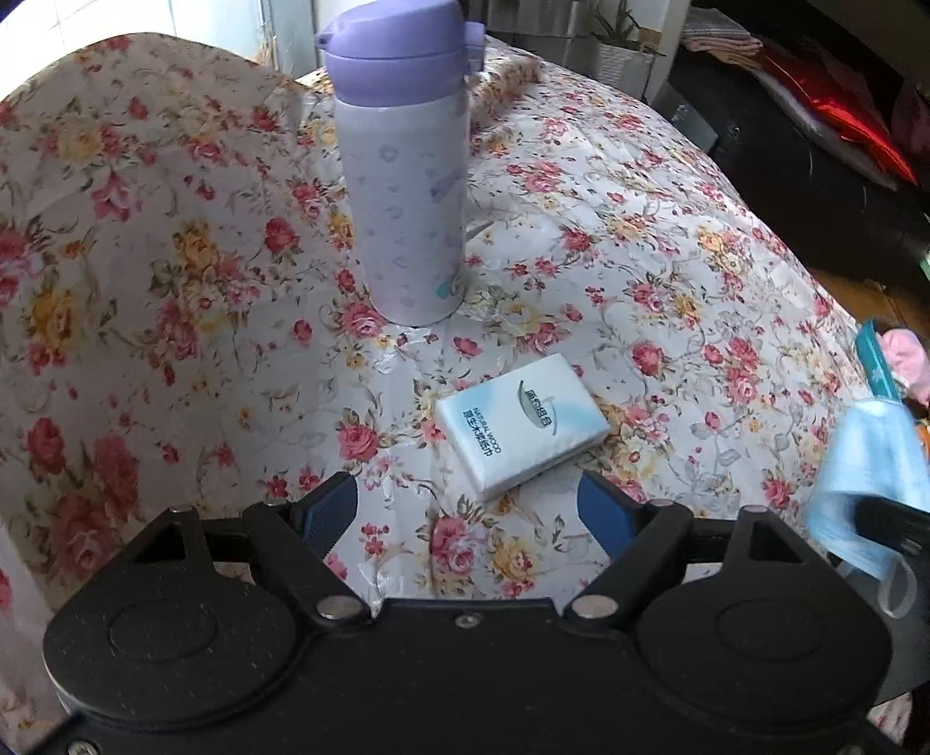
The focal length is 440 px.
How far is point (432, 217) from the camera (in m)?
0.195
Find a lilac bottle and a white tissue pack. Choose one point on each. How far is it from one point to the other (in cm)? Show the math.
Lilac bottle: pixel (399, 61), depth ~ 12.5 cm
White tissue pack: pixel (511, 425), depth ~ 19.6 cm
Gap across the image ~ 14.3 cm
Depth gap = 19.6 - 12.5 = 7.1 cm
Straight-line distance = sqrt(gap across the image**2 + depth gap**2) = sqrt(14.3**2 + 7.1**2) = 16.0 cm
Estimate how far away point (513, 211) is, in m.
0.292
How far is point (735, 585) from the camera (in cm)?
5.7
